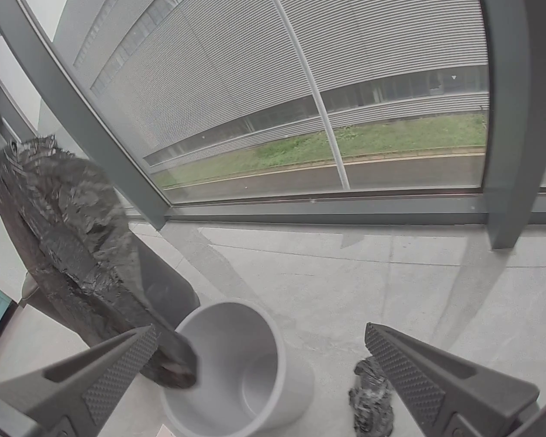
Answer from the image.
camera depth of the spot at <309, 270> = 63 cm
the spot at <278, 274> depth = 66 cm
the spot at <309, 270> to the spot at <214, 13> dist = 72 cm
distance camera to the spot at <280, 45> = 43 cm
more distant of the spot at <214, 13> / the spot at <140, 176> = the spot at <140, 176>
